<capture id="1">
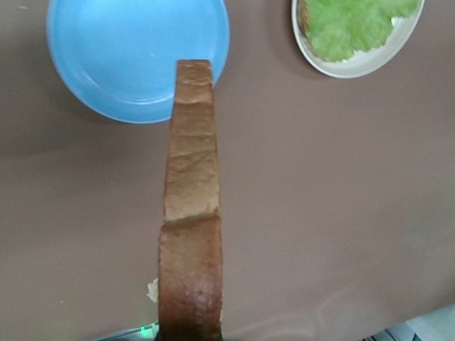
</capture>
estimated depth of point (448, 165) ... 29.9 inches
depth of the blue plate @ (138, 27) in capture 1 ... 17.7 inches
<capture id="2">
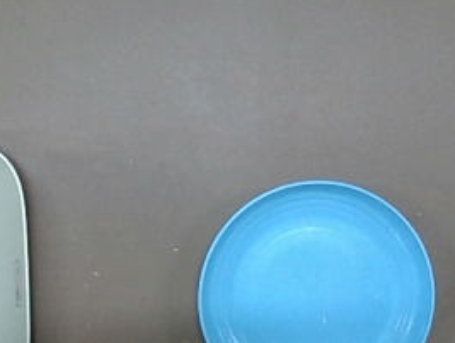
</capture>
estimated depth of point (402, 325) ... 22.1 inches
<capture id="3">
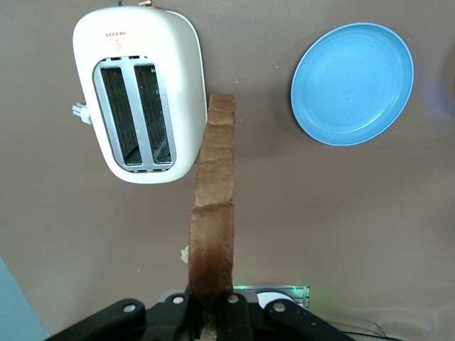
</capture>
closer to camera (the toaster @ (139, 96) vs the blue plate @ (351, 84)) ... the toaster
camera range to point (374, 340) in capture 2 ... 22.2 inches
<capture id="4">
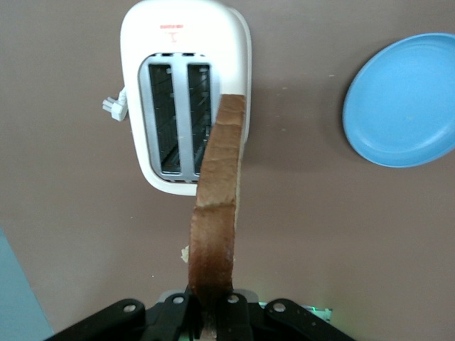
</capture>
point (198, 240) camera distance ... 4.6 inches
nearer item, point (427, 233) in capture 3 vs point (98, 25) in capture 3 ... point (98, 25) in capture 3
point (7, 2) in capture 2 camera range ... 22.6 inches
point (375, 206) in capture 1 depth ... 29.2 inches
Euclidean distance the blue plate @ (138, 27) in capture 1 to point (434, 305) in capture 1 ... 38.6 inches
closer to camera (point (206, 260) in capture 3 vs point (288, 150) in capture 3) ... point (206, 260) in capture 3
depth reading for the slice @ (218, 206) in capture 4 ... 4.9 inches
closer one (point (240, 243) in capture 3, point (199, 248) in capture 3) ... point (199, 248) in capture 3
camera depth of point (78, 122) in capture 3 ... 20.8 inches
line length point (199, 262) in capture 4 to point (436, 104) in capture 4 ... 18.5 inches
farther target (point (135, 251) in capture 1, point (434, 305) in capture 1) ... point (434, 305) in capture 1
